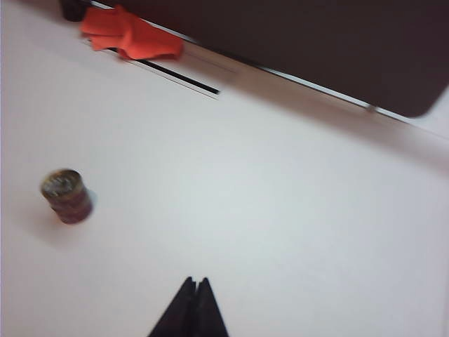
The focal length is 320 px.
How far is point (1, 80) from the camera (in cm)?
69.4
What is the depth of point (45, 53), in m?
0.761
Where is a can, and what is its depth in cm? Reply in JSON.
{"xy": [63, 187], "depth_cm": 45.1}
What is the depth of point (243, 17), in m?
0.694
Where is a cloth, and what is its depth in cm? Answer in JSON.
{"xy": [116, 28], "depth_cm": 82.6}
